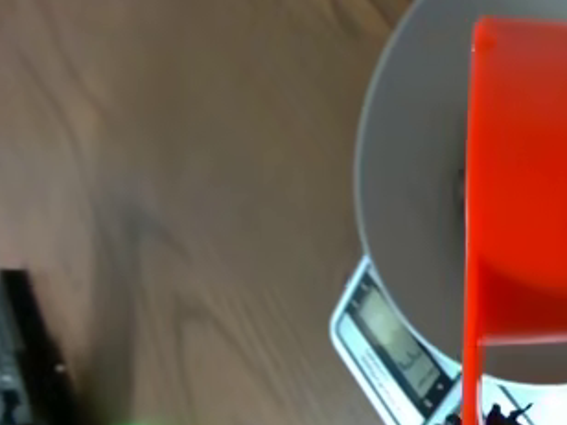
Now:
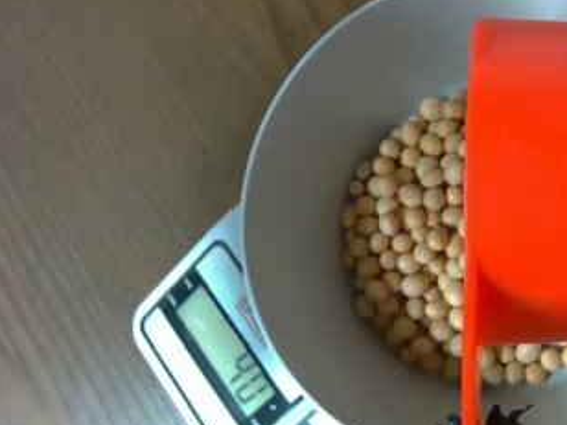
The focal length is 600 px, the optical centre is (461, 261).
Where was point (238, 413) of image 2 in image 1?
[414, 395]
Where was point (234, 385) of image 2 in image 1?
[409, 371]
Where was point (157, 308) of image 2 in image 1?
[345, 312]
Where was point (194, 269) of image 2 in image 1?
[366, 274]
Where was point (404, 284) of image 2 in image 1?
hidden
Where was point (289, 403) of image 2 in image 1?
[452, 381]
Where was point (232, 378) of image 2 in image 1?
[406, 365]
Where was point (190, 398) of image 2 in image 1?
[377, 388]
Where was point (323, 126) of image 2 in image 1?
[417, 106]
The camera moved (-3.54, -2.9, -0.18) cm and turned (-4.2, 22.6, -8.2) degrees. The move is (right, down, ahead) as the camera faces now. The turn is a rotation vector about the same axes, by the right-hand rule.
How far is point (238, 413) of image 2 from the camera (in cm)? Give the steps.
Match in image 1: (414, 395)
Lens distortion: small
With the camera's turn undone = (414, 395) rotated by (4.2, -22.6, 8.2) degrees = (139, 336)
Parallax in x = 139 - 238 = -99 px
Pixels from centre = 139 - 461 = -322 px
Depth = (focal length * move right - pixels from centre * move ahead) / parallax = (600 * (-3.54) - (-322) * (-0.18)) / (-99) = (-2124 - 57.96) / (-99) = -2181.96 / (-99) = 22.0 cm
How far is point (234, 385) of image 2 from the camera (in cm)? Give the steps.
Match in image 1: (409, 371)
Lens distortion: small
With the camera's turn undone = (409, 371) rotated by (4.2, -22.6, 8.2) degrees = (136, 309)
Parallax in x = 136 - 234 = -98 px
Pixels from centre = 136 - 461 = -325 px
Depth = (focal length * move right - pixels from centre * move ahead) / parallax = (600 * (-3.54) - (-325) * (-0.18)) / (-98) = (-2124 - 58.5) / (-98) = -2182.5 / (-98) = 22.3 cm
